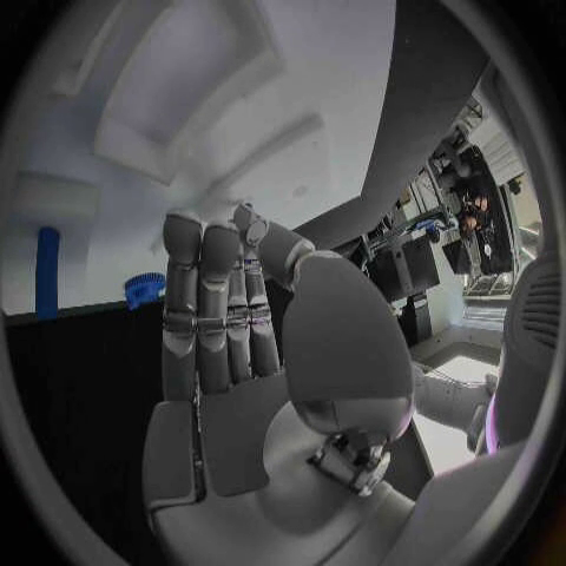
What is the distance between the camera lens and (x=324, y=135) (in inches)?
3.67

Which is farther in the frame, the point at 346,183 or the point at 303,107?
the point at 346,183

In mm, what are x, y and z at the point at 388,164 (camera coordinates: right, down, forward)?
(147, -125, 159)

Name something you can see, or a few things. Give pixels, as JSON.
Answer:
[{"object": "blue peg", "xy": [47, 270]}, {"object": "board", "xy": [177, 96]}]

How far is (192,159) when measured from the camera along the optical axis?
0.075 m

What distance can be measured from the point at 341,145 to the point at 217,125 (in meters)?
0.098

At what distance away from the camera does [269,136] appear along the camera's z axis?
8.3 cm

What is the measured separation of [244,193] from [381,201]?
304mm

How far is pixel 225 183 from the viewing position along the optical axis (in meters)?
0.106

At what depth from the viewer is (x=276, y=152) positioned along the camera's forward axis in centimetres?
9.8

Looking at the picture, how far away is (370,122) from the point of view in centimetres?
8.7

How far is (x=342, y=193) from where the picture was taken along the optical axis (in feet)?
0.634

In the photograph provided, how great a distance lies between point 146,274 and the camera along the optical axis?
16.5cm

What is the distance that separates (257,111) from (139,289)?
0.224 meters

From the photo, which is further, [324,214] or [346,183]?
[324,214]

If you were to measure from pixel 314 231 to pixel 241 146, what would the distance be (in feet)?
0.858

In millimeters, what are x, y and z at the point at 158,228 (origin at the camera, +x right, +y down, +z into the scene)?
(-105, -37, 111)

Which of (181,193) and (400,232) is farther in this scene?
(400,232)
